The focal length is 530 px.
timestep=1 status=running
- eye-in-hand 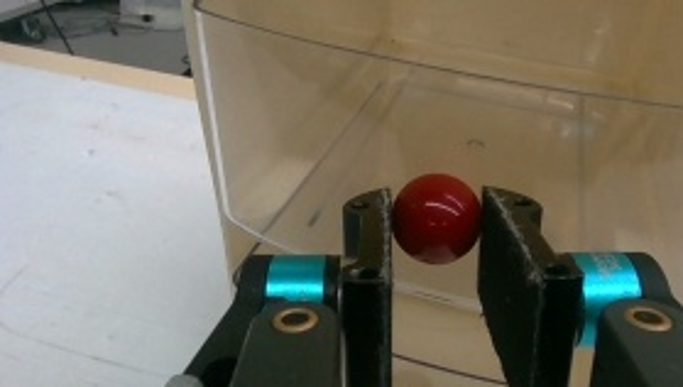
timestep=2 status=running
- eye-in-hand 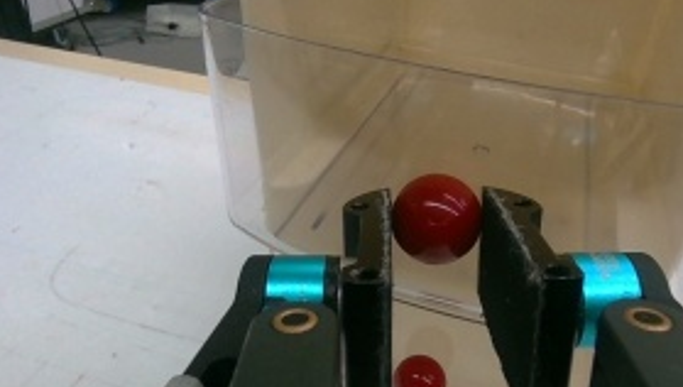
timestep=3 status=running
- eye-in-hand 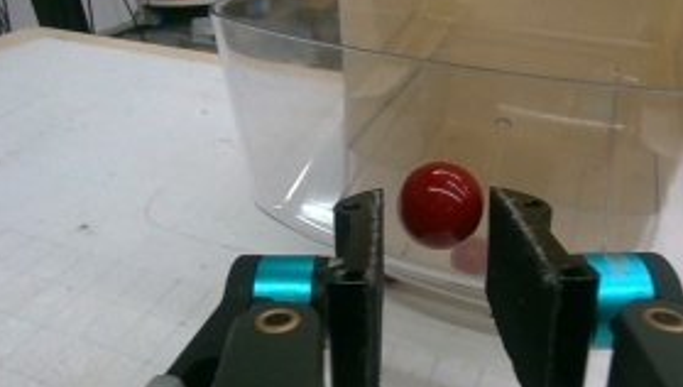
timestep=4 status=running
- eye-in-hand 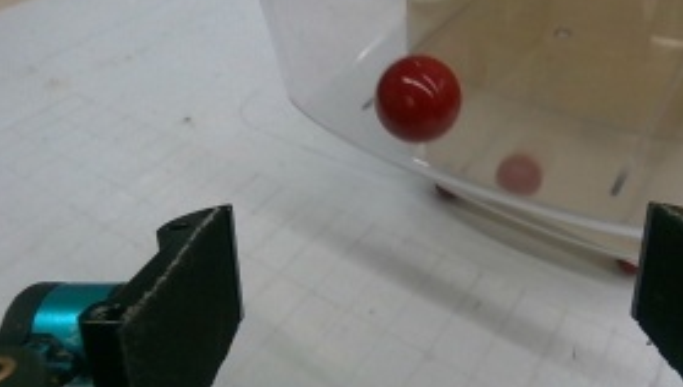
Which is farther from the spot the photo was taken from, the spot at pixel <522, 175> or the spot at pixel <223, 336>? spot at pixel <522, 175>
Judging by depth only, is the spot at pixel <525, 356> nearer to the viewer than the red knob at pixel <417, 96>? No.
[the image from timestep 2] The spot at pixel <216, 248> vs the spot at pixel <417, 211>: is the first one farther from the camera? Yes.
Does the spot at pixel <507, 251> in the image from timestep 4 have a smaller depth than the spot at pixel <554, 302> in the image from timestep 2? No.
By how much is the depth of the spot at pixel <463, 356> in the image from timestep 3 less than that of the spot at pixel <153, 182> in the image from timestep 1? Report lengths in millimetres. 115
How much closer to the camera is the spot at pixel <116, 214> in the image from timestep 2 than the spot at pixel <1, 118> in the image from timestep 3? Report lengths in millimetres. 111
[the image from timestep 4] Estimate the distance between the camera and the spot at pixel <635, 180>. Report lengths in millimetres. 176
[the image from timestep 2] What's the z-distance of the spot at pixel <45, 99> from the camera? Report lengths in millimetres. 455
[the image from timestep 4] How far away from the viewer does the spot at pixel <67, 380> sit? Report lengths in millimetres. 70
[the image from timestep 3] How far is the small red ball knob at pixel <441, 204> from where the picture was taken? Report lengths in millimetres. 117
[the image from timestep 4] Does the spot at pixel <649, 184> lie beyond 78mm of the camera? Yes.
